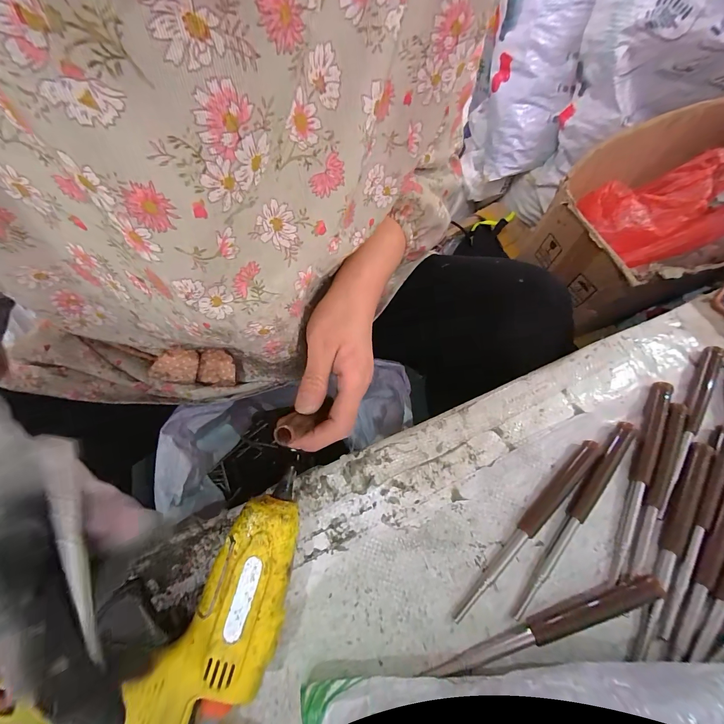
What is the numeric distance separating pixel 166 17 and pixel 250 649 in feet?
0.916

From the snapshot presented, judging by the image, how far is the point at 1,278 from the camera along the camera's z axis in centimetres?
18.9

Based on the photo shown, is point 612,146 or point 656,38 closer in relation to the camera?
point 656,38

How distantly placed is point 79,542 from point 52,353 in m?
0.271

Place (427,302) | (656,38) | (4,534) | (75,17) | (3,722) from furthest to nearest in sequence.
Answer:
1. (656,38)
2. (427,302)
3. (3,722)
4. (4,534)
5. (75,17)

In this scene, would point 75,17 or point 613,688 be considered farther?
point 613,688

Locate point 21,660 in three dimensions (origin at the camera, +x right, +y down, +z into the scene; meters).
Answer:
(-0.130, 0.114, 0.125)

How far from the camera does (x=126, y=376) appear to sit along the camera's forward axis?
0.334m

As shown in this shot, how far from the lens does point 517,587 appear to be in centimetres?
24.0

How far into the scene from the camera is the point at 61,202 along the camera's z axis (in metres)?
0.154

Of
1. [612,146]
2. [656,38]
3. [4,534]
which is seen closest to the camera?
[4,534]

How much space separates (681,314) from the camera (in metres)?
0.343

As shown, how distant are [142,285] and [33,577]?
14.2 cm

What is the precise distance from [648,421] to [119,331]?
1.478 feet

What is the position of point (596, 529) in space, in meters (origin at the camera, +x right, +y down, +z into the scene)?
(0.186, 0.133, 0.260)

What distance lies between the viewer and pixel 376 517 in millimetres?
250

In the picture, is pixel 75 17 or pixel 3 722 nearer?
pixel 75 17

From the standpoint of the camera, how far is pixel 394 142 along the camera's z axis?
7.85 inches

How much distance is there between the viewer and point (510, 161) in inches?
30.19

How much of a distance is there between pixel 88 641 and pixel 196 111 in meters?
0.217

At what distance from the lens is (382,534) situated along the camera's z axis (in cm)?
24.8

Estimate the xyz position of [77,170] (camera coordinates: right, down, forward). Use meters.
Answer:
(-0.099, -0.067, 0.115)

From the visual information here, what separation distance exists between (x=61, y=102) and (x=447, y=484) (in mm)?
286
